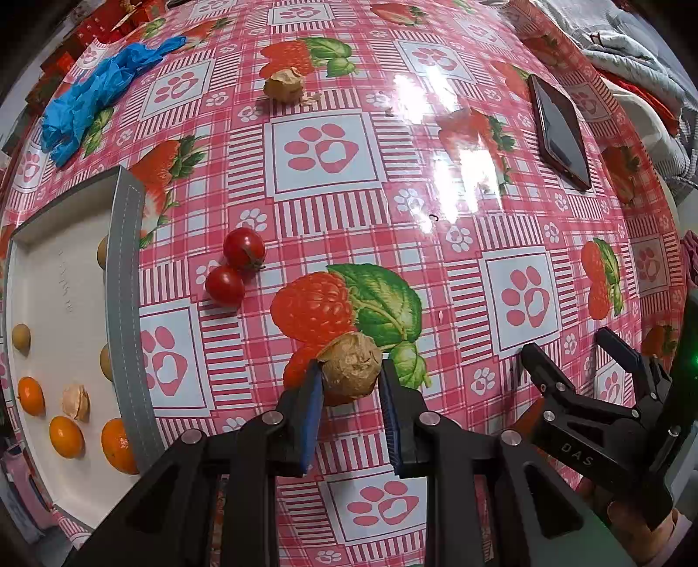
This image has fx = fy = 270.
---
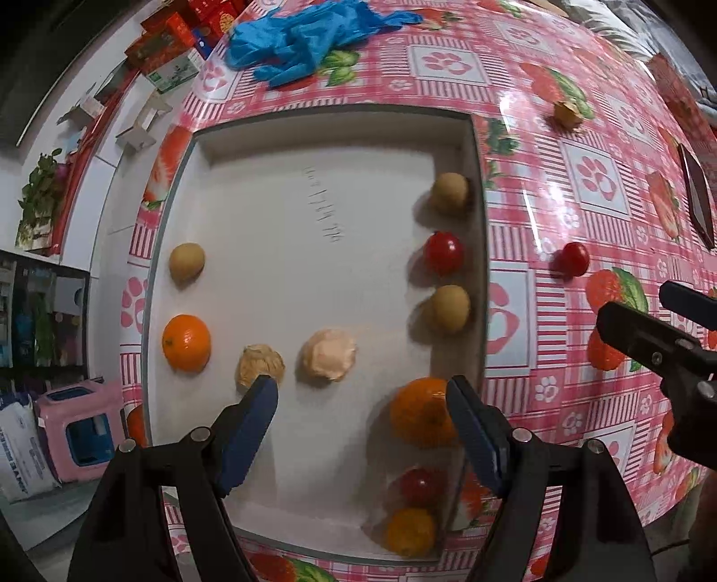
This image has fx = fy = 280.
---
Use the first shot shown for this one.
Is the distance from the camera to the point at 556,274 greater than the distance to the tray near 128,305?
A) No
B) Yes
B
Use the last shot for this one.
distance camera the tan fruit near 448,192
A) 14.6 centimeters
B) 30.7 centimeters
A
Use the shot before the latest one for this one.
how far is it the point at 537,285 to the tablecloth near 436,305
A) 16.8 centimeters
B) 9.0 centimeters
B
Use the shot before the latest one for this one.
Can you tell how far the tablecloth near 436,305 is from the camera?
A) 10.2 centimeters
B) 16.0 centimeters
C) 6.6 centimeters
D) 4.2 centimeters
B
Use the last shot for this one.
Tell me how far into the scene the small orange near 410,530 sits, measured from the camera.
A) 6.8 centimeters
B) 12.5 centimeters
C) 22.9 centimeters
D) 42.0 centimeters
B
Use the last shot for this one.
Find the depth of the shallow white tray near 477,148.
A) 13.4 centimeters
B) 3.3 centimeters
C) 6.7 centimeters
A
